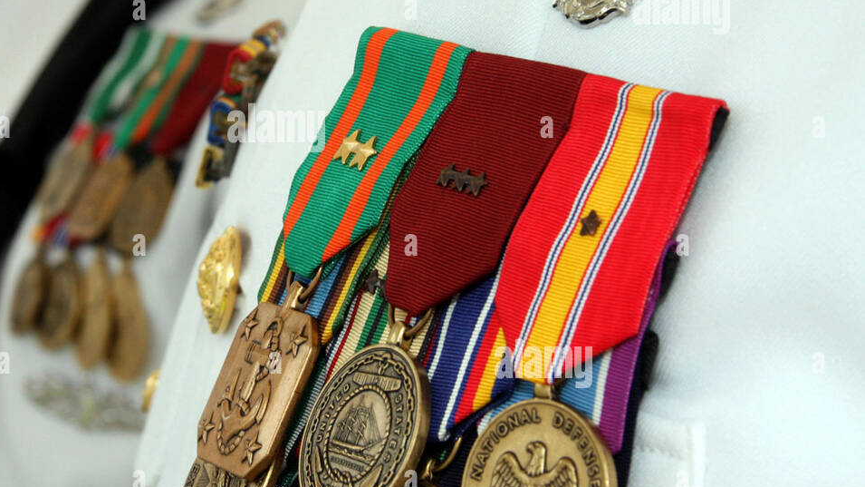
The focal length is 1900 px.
A ruler laid along the green and orange ribbon located at column 367, row 142 would read about 49 millimeters.
A ruler laid along the bronze medal located at column 259, row 386 would read about 35 millimeters.
End to end, the medal ribbon located at column 600, row 221 spans about 51 millimeters.
